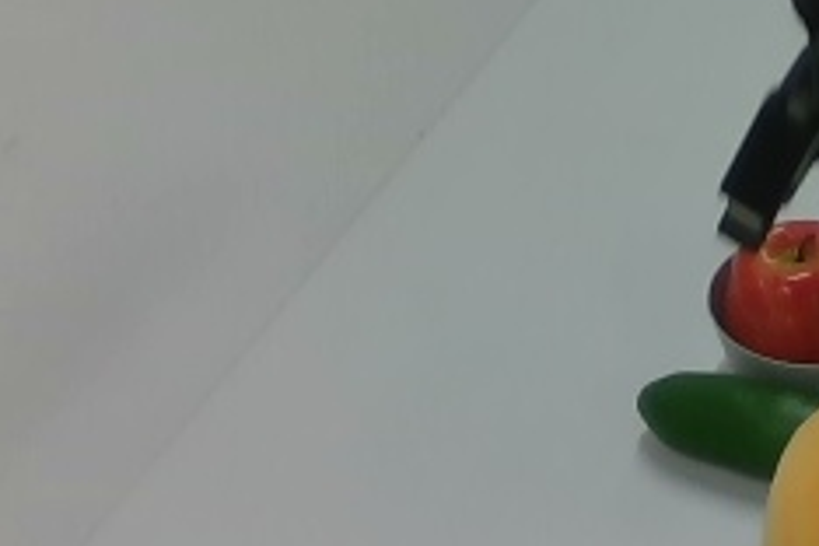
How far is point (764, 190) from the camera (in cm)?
91.3
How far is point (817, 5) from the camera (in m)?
0.879
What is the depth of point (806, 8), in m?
0.885
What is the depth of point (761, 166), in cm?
89.2
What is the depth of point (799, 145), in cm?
87.9
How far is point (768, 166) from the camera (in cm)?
89.0
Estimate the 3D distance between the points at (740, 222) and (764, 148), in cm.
5.8
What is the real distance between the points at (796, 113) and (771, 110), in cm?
1.0
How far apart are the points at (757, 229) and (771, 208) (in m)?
0.045
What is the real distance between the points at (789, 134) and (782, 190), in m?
0.027
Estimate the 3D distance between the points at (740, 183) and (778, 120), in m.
0.043
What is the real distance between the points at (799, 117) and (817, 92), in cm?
2.2
